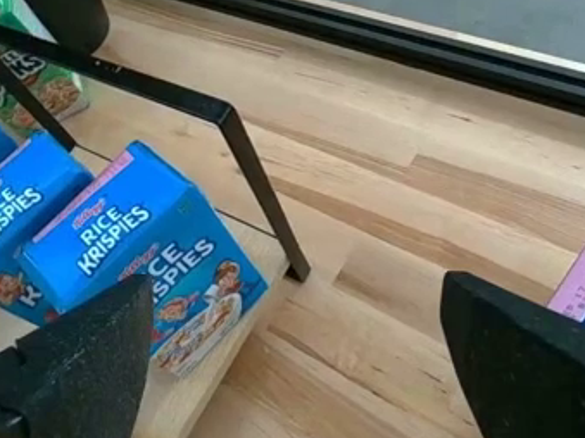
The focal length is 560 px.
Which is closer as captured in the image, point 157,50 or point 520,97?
point 520,97

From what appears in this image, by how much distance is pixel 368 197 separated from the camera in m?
0.397

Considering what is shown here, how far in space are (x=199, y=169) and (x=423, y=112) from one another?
0.577 ft

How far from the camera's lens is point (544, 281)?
0.347 meters

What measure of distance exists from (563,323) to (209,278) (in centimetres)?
20.7

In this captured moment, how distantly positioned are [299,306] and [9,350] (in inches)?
12.05

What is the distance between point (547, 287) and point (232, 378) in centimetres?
20.0

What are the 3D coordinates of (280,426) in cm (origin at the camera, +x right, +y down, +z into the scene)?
(-0.8, 12.4, 33.9)

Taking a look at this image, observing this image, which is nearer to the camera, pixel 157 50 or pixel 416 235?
pixel 416 235

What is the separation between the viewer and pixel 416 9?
1.679m

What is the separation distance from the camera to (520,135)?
39.5 cm

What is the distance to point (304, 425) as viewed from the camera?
0.337m

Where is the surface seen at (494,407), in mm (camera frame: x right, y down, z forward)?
(31, 29, 91)

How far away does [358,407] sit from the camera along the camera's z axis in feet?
1.101

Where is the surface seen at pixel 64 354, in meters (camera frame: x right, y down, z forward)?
(-0.029, 0.017, 0.070)

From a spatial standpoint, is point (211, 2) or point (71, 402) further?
point (211, 2)

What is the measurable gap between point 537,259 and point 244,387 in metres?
0.197

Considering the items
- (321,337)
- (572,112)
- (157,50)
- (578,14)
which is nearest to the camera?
(321,337)

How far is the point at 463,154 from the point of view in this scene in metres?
0.398

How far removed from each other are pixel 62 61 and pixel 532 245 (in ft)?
0.958

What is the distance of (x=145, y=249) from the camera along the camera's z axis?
22.9 centimetres

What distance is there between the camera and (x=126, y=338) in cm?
8.7

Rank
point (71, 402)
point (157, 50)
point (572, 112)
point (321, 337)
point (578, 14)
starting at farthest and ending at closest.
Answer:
point (578, 14) → point (157, 50) → point (572, 112) → point (321, 337) → point (71, 402)
